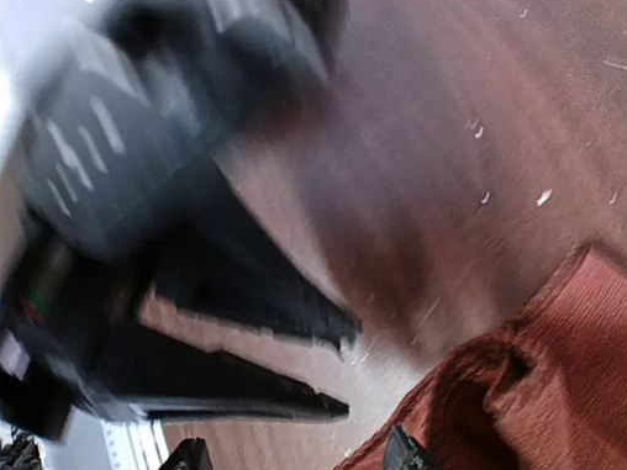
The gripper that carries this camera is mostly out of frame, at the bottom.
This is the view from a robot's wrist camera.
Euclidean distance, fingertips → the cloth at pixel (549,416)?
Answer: about 6.0 cm
